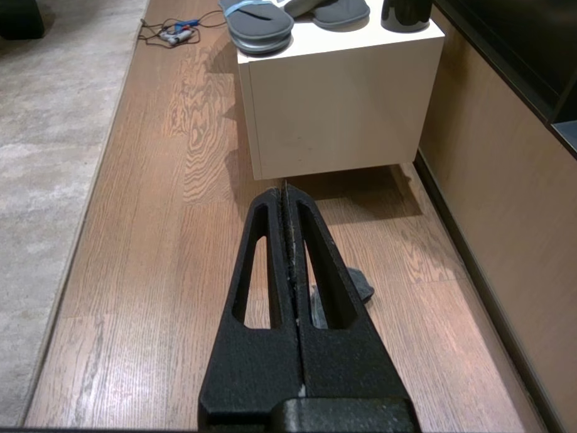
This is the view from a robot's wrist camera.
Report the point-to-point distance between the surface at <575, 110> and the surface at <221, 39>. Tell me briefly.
Estimated: 1419 mm.

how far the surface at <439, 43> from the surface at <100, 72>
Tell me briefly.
My estimate is 1309 mm.

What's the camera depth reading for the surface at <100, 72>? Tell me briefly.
Maybe 1540 mm.

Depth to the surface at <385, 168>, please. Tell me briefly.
Somewhere near 1141 mm.

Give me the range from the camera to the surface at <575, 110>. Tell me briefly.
Looks like 622 mm.

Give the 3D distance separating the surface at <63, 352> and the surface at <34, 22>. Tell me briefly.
Estimated: 1671 mm.

